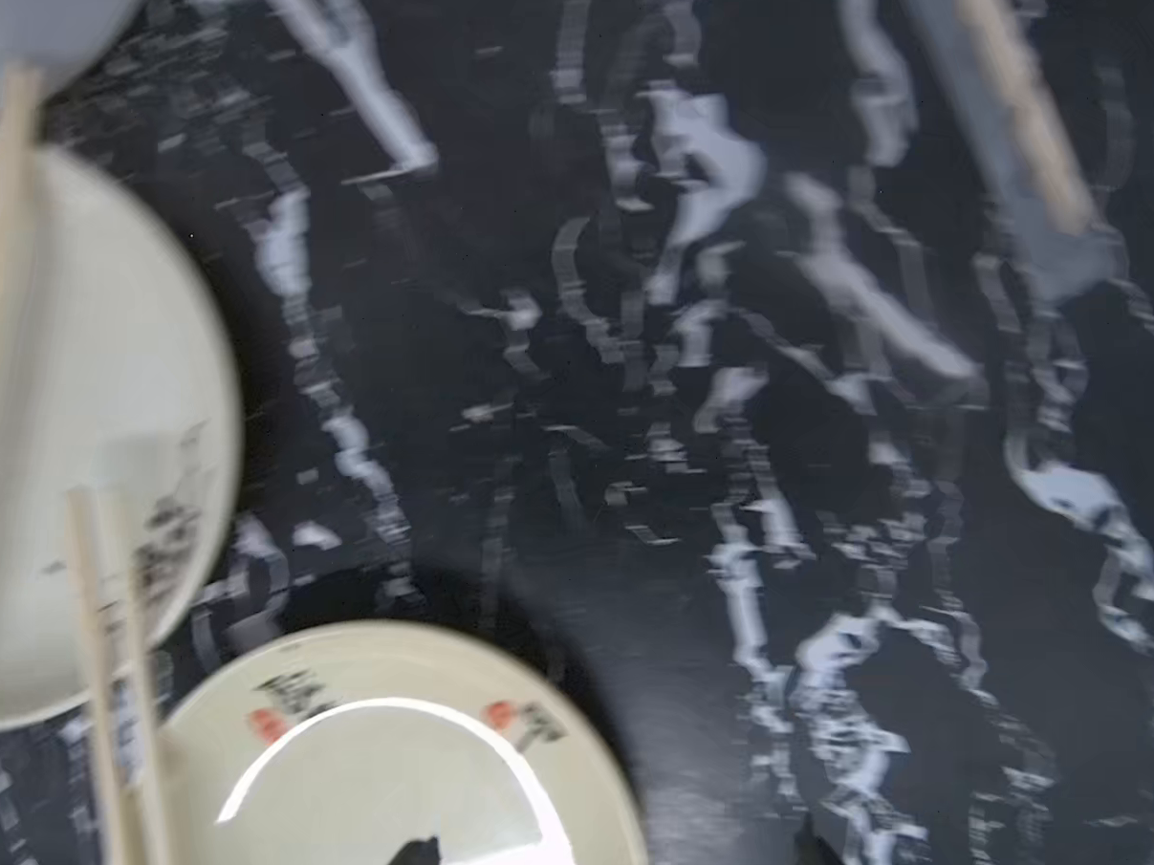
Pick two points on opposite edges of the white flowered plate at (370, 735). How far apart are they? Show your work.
True span ≈ 13.1 cm
Edges: (184, 847), (643, 847)
Span in the image = 643 - 184 = 459 px
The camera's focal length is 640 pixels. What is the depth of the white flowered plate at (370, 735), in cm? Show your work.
Distance = focal length × true span / span in the image = 640 × 13.1 / 459 = 18.3 cm
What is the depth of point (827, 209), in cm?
18.8
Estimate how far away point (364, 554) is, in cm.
19.1
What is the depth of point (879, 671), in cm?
19.4
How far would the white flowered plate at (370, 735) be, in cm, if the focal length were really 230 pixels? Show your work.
Distance = focal length × true span / span in the image = 230 × 13.1 / 459 = 6.6 cm
